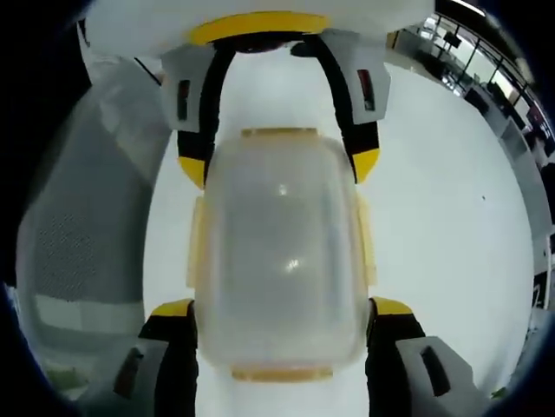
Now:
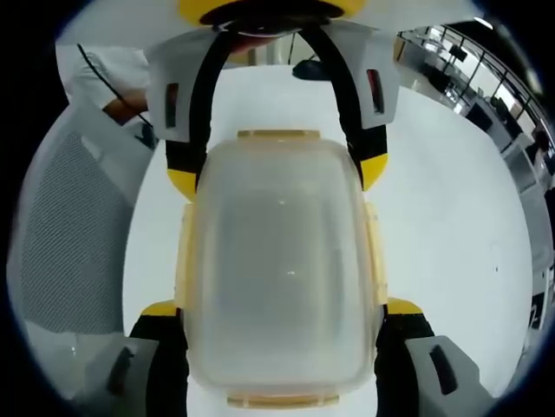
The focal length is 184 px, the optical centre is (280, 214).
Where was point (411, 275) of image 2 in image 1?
[394, 170]
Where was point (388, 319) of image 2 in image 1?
on the gripper
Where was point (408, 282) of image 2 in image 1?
[392, 174]
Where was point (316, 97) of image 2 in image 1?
[310, 67]
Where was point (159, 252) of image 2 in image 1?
hidden
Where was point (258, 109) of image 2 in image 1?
[266, 74]
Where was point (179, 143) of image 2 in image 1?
moved
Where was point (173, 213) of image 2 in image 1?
hidden
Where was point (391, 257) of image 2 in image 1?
hidden
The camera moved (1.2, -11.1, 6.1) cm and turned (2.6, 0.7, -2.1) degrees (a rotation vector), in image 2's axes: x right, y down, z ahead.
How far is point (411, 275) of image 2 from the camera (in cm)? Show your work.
Match in image 1: (394, 170)
Lens distortion: too large to triangulate
Estimated depth ≈ 15.5 cm
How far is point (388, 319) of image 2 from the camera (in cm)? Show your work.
Match in image 1: it moves with the camera, so can't triangulate
Estimated depth ≈ 7.2 cm
